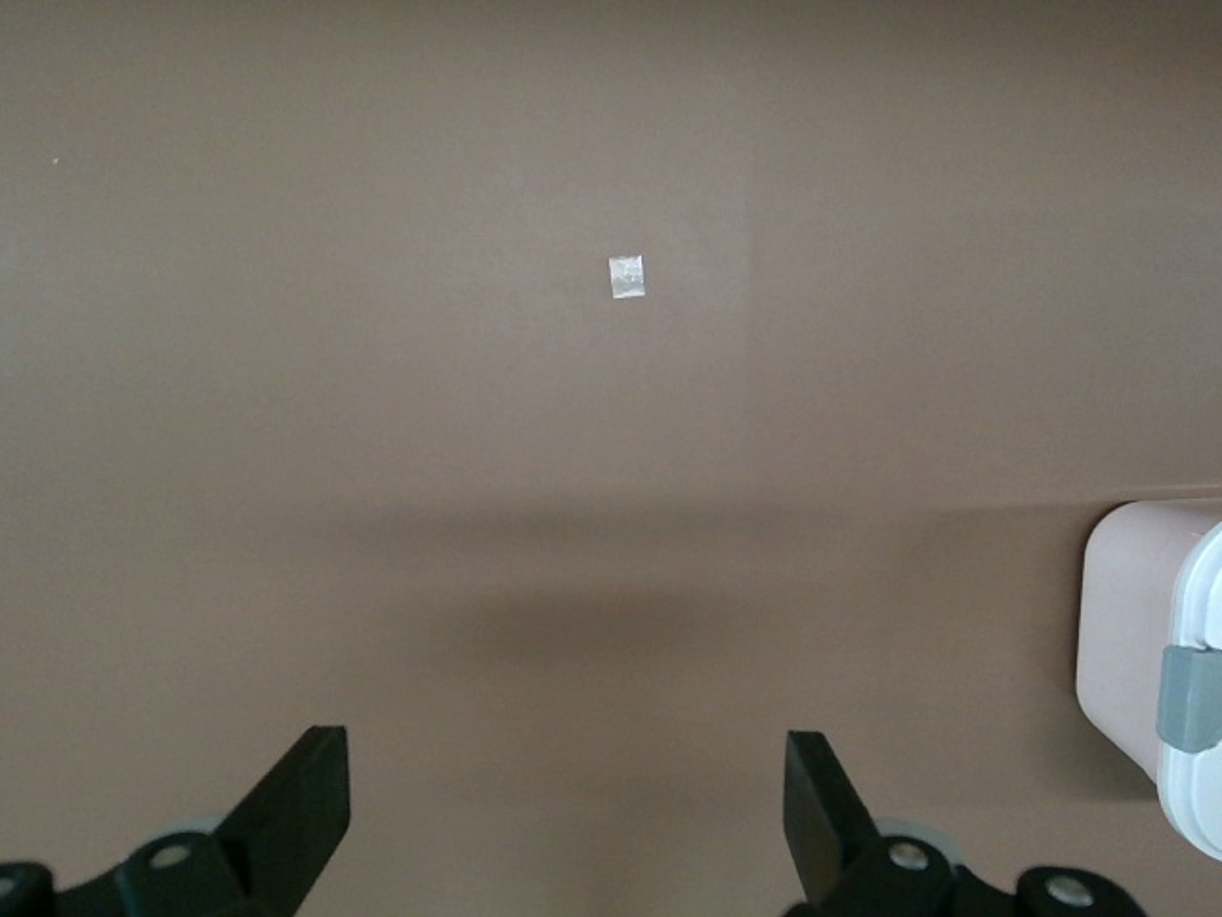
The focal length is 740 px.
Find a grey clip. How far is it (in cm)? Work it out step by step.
Pixel: (1190, 696)
Edges: (1189, 648), (1189, 751)
Apparent size = 751 - 648 = 103 px
Physical size ~ 6.5 cm
Distance from the camera = focal length * physical size / apparent size = 740 * 6.5 / 103 = 46.7 cm
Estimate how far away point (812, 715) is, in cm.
60.3
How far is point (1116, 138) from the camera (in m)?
0.537
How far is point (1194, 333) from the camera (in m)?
0.561
